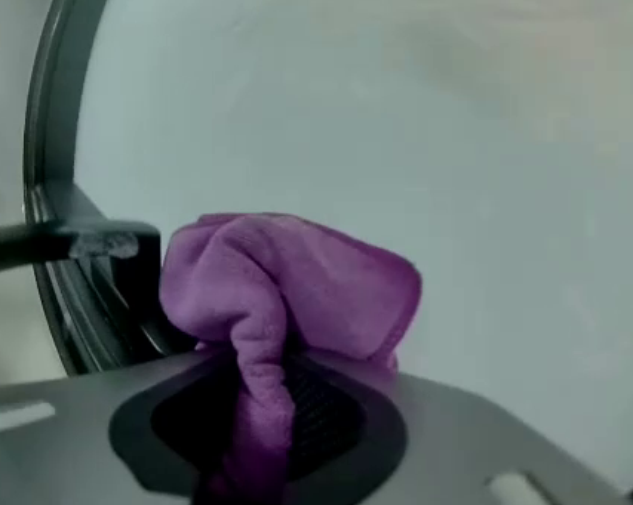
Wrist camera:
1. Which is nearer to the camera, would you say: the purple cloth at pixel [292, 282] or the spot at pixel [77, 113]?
Closer: the purple cloth at pixel [292, 282]
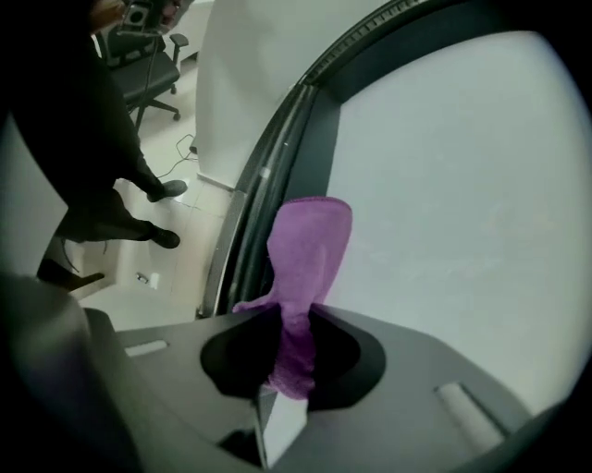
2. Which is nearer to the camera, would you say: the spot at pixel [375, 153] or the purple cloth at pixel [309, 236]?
Closer: the purple cloth at pixel [309, 236]
